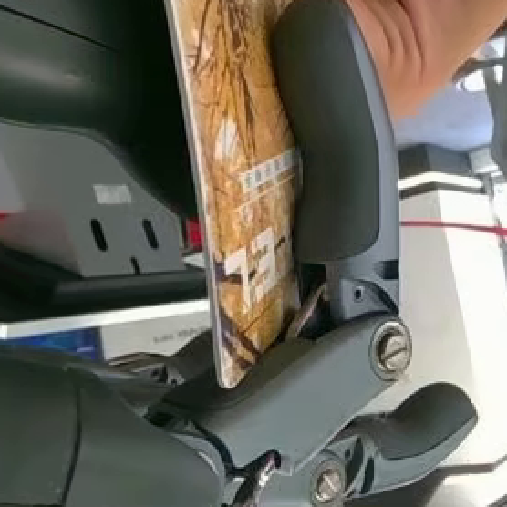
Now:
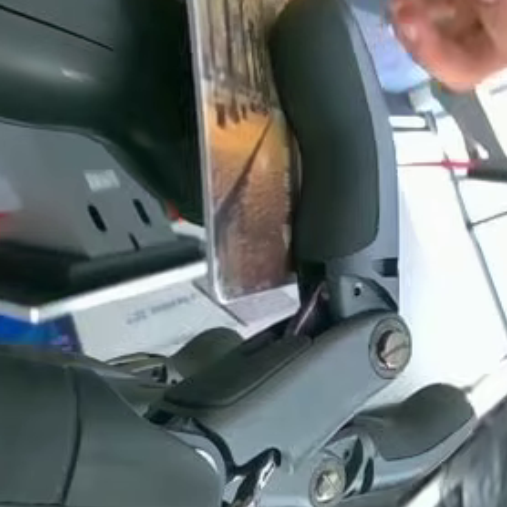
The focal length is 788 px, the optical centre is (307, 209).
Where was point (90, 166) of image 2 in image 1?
[102, 180]
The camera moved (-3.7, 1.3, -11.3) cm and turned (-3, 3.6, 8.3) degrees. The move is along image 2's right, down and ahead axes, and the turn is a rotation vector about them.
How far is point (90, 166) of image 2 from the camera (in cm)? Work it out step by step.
Same point in image 1: (102, 180)
Lens distortion: small
With the camera's turn undone = (102, 180) rotated by (3, -3.6, -8.3) degrees = (43, 172)
Disparity in x = 43 - 90 = -47 px
Pixels from centre = 43 - 307 = -264 px
Depth = (focal length · move right - pixels from centre · move ahead) / disparity = (788 · (-3.7) - (-264) · (-11.3)) / (-47) = (-2915.6 - 2983.2) / (-47) = -5898.8 / (-47) = 125.5 cm
